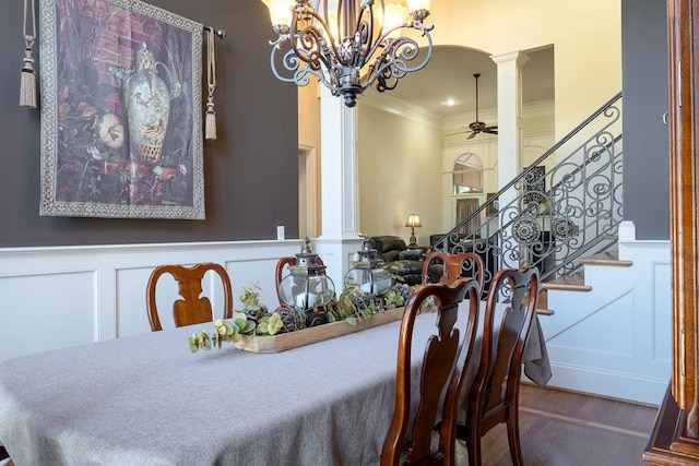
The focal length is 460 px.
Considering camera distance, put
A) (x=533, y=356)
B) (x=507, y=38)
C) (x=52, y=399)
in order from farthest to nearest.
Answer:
1. (x=507, y=38)
2. (x=533, y=356)
3. (x=52, y=399)

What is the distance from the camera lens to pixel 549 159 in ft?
27.7

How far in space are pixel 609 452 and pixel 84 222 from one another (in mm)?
3052

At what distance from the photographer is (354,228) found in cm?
404

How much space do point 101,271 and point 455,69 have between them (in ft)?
22.0

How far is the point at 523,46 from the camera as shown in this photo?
18.3ft

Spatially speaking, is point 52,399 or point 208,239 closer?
point 52,399

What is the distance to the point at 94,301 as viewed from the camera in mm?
2639

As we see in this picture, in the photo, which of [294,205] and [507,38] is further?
[507,38]

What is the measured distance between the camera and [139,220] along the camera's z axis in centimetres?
287

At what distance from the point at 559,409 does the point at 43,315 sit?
3026 mm

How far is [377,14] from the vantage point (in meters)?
2.85

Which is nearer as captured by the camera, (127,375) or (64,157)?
(127,375)

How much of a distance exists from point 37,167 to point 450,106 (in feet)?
29.2

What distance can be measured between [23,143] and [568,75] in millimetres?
5732

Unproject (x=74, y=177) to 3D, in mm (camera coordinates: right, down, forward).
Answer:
(-1489, -302, 2490)

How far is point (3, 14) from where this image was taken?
2.30 meters

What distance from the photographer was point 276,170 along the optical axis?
12.3 feet

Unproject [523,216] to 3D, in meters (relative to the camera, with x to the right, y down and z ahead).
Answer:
(1.55, -0.15, 4.08)

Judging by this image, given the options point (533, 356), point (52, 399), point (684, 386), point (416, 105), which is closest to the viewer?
point (684, 386)

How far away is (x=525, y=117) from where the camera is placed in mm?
9703

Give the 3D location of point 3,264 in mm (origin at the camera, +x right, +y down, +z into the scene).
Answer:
(-1727, 158, 2295)

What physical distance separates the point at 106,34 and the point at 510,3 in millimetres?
4817
